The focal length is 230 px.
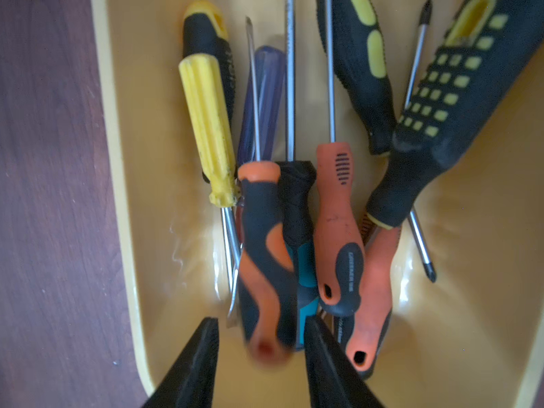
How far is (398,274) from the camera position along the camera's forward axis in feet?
0.498

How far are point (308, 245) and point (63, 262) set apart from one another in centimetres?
19.4

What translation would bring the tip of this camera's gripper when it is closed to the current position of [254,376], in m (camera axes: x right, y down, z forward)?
(-0.008, 0.052, 0.049)

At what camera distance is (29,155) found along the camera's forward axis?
0.523 ft

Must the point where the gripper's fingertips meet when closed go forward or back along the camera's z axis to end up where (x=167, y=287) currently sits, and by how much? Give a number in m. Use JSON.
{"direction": "forward", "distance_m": 0.022}

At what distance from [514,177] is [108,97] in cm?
16.1

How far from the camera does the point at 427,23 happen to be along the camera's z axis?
121mm

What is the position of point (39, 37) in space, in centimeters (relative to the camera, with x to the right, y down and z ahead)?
(-15.3, -10.2, 14.2)

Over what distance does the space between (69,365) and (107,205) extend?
14.9 centimetres

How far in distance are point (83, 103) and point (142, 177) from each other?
4.07 inches

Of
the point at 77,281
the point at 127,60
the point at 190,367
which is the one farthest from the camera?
the point at 77,281

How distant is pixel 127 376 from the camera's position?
19.5cm

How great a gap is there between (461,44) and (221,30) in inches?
4.00

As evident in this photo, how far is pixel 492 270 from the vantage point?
10.6cm

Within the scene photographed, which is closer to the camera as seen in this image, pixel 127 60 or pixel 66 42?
pixel 127 60

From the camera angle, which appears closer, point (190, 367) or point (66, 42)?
point (190, 367)

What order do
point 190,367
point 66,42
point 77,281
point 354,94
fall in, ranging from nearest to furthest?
point 190,367
point 354,94
point 66,42
point 77,281

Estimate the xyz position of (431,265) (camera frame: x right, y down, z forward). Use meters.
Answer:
(0.092, 0.033, 0.136)

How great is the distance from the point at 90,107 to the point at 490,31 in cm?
20.9

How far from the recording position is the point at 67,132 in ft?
0.506

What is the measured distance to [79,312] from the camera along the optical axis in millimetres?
185

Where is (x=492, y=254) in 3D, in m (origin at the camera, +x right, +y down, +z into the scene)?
(0.097, 0.021, 0.106)

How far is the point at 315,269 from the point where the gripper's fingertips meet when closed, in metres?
0.044

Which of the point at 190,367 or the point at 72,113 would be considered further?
the point at 72,113

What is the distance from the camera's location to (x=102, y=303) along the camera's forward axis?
18.2 centimetres

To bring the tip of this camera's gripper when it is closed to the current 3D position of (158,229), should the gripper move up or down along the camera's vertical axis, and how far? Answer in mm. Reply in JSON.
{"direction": "up", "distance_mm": 38}

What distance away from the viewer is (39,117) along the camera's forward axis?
15.3cm
